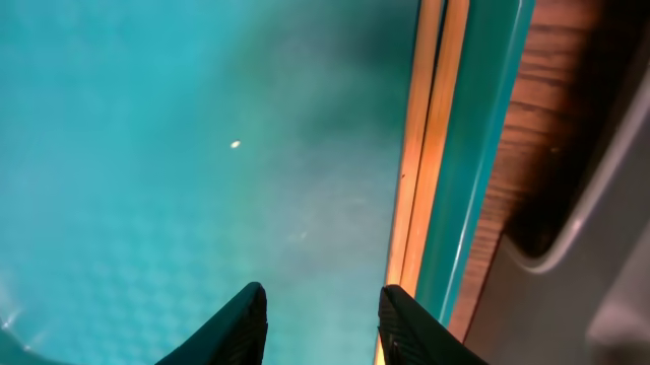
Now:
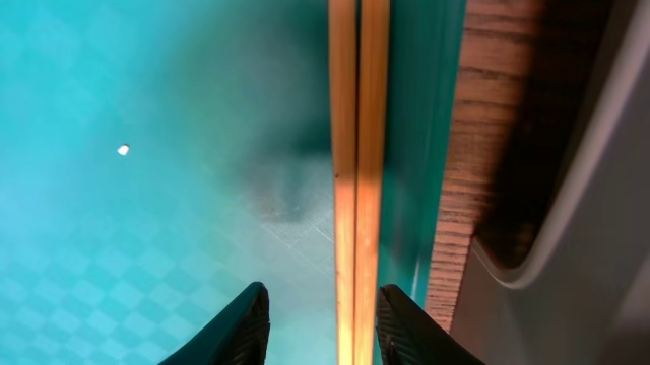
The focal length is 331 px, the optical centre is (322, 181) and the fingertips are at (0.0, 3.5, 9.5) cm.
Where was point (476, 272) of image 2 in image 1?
[503, 260]
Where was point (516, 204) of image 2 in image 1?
[539, 208]
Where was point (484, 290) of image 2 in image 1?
[509, 275]
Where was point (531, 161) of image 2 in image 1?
[554, 175]
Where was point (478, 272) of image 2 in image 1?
[505, 260]
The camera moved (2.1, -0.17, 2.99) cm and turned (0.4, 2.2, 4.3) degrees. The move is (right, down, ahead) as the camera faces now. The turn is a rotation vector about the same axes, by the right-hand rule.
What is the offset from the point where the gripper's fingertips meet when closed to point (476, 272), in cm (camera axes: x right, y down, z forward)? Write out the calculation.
In image 1: (503, 260)
Lens distortion: small
Without the rotation = (503, 260) rotated by (-0.4, -2.2, -4.3) degrees = (492, 248)
Parallax in y = 248 - 272 = -24 px
Pixels from centre = 248 - 181 = 67 px
Depth = (focal length * move down - pixels from centre * move ahead) / parallax = (331 * (-0.17) - 67 * 2.99) / (-24) = (-56.27 - 200.33) / (-24) = -256.6 / (-24) = 10.7 cm
Right of the camera = (x - centre x) * depth / focal length = (476 - 322) * 10.7 / 331 = 5.0 cm
Down from the camera = (y - centre y) * depth / focal length = (272 - 181) * 10.7 / 331 = 2.9 cm
Offset = (right, down, depth) - fingertips = (5.0, 2.9, 10.7) - (0.0, 3.5, 9.5) = (5.0, -0.6, 1.2) cm
Is that point where the fingertips would close? no
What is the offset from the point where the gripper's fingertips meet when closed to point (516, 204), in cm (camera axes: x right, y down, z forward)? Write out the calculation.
In image 1: (539, 208)
Lens distortion: small
Without the rotation = (539, 208) rotated by (-0.4, -2.2, -4.3) degrees = (523, 194)
Parallax in y = 194 - 204 = -10 px
Pixels from centre = 194 - 181 = 13 px
Depth = (focal length * move down - pixels from centre * move ahead) / parallax = (331 * (-0.17) - 13 * 2.99) / (-10) = (-56.27 - 38.87) / (-10) = -95.14 / (-10) = 9.5 cm
Right of the camera = (x - centre x) * depth / focal length = (516 - 322) * 9.5 / 331 = 5.6 cm
Down from the camera = (y - centre y) * depth / focal length = (204 - 181) * 9.5 / 331 = 0.7 cm
Offset = (right, down, depth) - fingertips = (5.6, 0.7, 9.5) - (0.0, 3.5, 9.5) = (5.6, -2.8, 0.0) cm
Is that point where the fingertips would close? no
